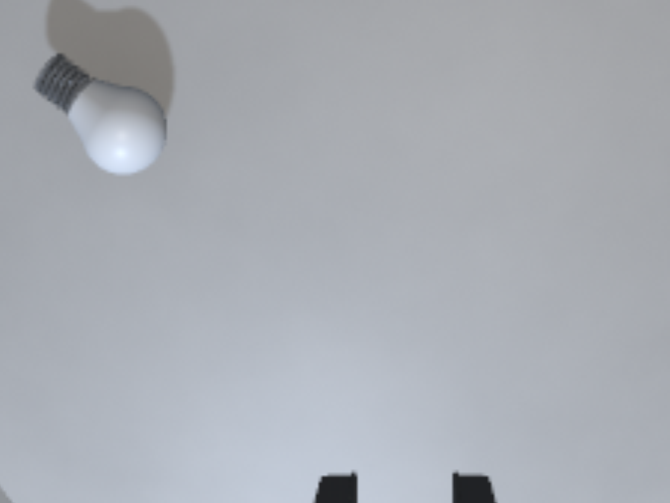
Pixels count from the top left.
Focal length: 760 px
Prompt: depth from camera for the bulb seen at [105, 117]
Give it in inches. Tell me briefly.
Response: Around 8.0 in.

Prompt: what is distance of the point at [495, 117] to the camera
Give it in inches. Tell me briefly.
Response: Roughly 8.8 in from the viewpoint.

Prompt: Range to the point at [302, 453], in inches? Tell me briefly.
Response: Somewhere near 10.5 in.

Prompt: is the point at [588, 465] further away than 20 in from cam
Write 1 for yes and 0 for no.
Response: 0

Prompt: Who's farther from the camera here, the point at [69, 385] or the point at [659, 114]? Tell me briefly.
Response: It would be the point at [69, 385].

Prompt: Report the depth value at the point at [150, 424]. Give it in inches. Tell me briefly.
Response: 10.5 in from the camera.

